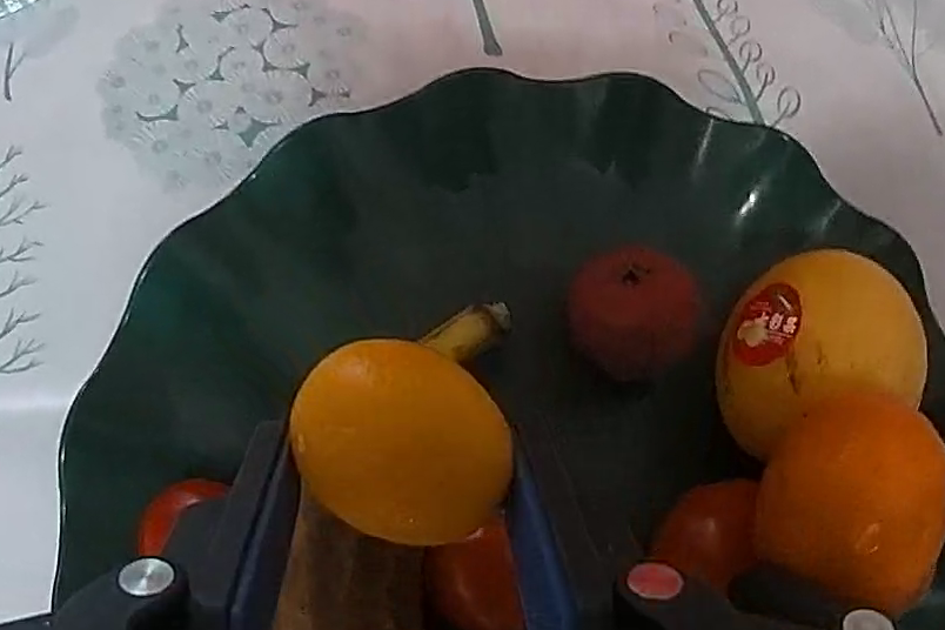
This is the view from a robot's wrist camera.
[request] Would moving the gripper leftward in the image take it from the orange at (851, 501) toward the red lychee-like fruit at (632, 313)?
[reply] Yes.
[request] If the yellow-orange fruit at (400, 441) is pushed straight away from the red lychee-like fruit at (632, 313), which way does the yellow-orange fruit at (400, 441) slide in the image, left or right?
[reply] Left.
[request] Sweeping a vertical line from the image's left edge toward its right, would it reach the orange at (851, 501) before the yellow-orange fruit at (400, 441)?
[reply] No.
